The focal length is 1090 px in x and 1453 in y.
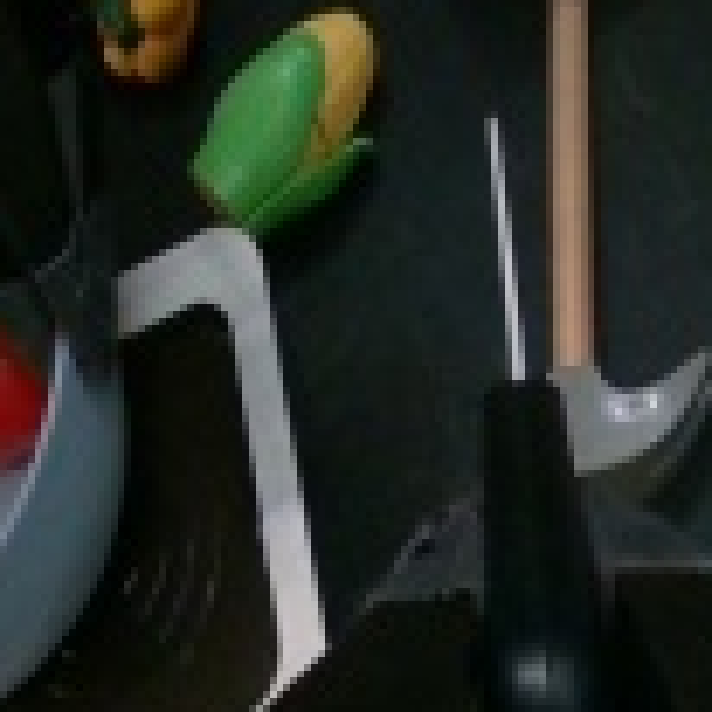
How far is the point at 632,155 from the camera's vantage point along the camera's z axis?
384 millimetres

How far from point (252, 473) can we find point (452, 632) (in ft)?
0.84

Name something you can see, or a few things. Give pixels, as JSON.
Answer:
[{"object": "cleaver", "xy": [501, 231]}]

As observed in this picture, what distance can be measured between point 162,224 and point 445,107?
0.12m

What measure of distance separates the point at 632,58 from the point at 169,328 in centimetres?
18.4

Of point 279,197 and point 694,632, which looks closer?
point 694,632

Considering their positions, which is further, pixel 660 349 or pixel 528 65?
pixel 528 65

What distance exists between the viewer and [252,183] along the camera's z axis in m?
0.40

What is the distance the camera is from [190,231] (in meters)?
0.44

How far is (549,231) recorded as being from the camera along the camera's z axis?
383 mm

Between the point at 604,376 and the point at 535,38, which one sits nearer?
the point at 604,376

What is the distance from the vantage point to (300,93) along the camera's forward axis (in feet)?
1.31

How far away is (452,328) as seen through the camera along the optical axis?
0.39 meters

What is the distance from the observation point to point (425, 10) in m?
0.44

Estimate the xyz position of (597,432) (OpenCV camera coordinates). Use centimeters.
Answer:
(7.6, 1.8, 33.7)

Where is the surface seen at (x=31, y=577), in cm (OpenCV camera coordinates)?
(-9.0, 4.6, 31.2)

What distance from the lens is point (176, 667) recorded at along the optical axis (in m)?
0.34

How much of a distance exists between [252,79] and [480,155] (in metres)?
0.09
